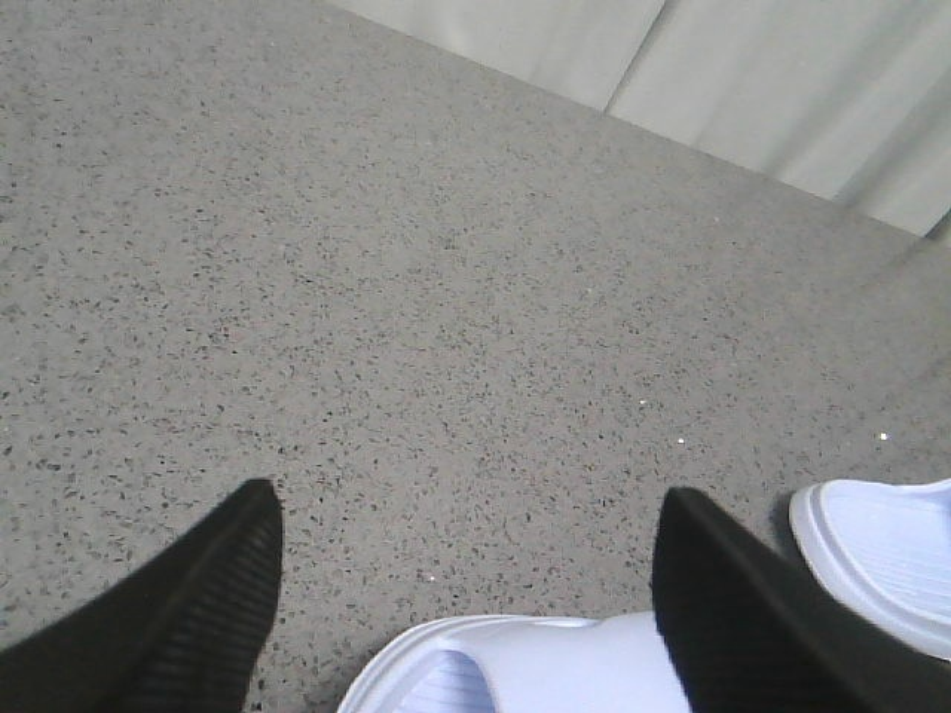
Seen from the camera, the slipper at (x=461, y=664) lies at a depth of 23.5 cm.
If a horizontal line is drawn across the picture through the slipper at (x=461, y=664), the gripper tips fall above it.
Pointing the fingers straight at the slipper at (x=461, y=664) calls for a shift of 0.3 cm to the left and 11.2 cm down.
